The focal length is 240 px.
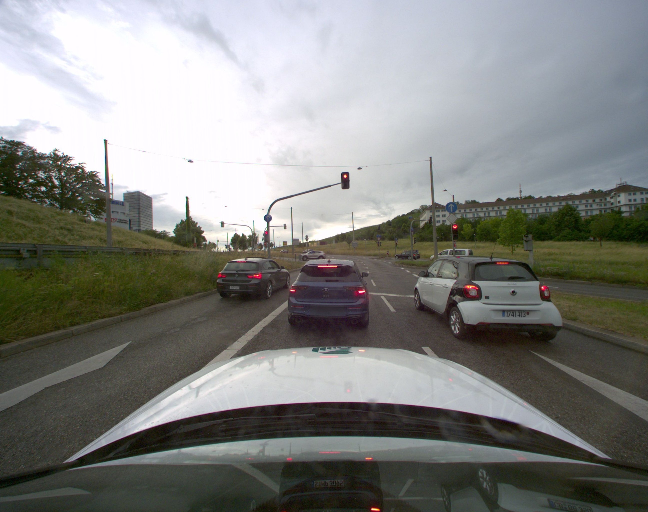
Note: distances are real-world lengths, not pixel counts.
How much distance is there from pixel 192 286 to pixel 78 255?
335 cm

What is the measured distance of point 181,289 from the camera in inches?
327

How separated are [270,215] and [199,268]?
358 inches

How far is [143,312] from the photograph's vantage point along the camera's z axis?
628cm

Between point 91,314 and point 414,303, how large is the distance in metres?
8.04

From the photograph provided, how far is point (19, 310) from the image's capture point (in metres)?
4.34

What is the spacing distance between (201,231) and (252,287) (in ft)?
245

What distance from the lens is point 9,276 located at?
192 inches

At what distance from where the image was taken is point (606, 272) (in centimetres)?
1406

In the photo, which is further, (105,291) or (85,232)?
(85,232)

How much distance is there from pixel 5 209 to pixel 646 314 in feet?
139

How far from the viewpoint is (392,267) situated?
25.5 m

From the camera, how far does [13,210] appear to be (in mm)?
23262

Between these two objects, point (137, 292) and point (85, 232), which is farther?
point (85, 232)

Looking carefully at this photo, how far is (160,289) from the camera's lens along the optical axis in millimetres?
7766

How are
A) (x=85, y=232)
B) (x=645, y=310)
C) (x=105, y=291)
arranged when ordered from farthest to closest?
(x=85, y=232), (x=645, y=310), (x=105, y=291)

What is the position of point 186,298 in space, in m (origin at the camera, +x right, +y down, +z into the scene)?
(-4.63, 1.42, 7.89)

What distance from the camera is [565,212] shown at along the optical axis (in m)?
70.7

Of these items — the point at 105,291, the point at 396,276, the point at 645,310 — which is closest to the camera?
the point at 105,291

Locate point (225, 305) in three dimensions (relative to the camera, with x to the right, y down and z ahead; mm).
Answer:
(-3157, 1547, 7429)

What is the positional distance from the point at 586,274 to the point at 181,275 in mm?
21703

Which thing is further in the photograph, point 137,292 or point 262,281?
point 262,281

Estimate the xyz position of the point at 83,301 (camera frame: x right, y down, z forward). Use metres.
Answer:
(-5.50, 1.05, 5.45)
